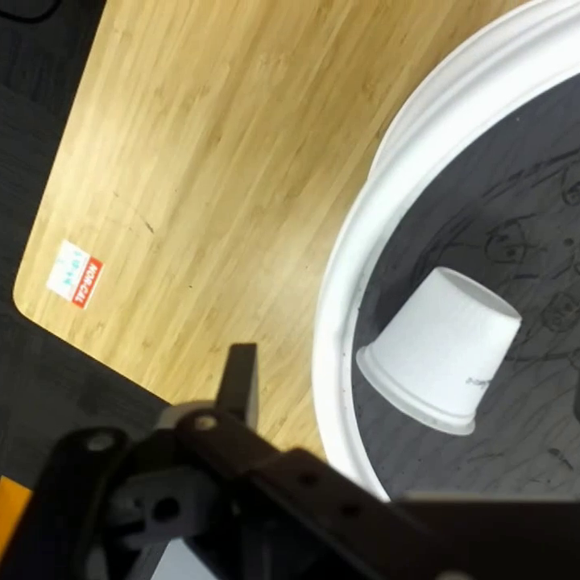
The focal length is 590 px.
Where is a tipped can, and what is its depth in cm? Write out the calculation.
Position in the image: (445, 350)
Edge pixels: (391, 321), (494, 376)
Size in the image = √((494 - 391)² + (376 - 321)²) = 117 px
Physical size ≈ 3.9 cm
Distance = focal length · physical size / size in the image = 590 · 3.9 / 117 = 19.7 cm
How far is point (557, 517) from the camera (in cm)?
9.2
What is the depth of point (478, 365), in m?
0.197
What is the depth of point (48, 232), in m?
0.465
